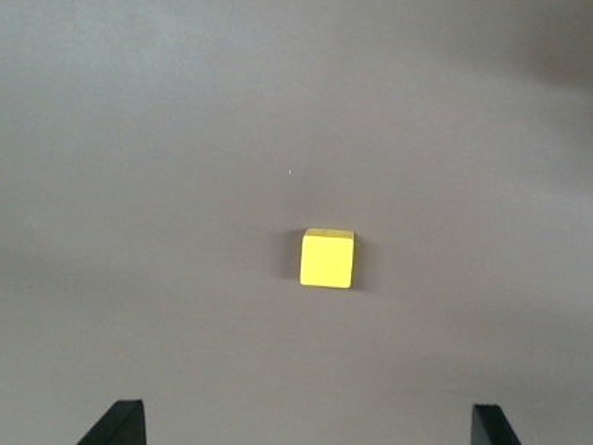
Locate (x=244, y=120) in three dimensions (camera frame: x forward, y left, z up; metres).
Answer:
(0.582, 0.053, 0.106)

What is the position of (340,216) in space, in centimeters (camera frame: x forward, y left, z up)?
(58.5, -4.7, 0.6)

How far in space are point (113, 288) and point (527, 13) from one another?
1.712 ft

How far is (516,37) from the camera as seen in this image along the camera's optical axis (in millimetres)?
538

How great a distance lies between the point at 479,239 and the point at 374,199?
11.9cm

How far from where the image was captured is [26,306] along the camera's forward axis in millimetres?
639

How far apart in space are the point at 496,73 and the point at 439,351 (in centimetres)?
30.0

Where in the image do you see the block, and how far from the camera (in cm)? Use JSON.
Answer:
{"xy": [328, 259], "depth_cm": 53.9}

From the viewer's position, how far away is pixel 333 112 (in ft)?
1.871

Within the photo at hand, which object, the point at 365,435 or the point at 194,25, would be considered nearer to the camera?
the point at 194,25

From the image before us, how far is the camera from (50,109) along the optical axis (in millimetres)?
604

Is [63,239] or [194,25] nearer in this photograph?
[194,25]

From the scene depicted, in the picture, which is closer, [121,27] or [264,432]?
[121,27]

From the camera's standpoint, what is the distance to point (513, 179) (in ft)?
1.830

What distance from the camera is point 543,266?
56.6cm

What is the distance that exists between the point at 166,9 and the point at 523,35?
36.3 cm

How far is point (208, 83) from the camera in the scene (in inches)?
22.87

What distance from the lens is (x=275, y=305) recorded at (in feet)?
1.989
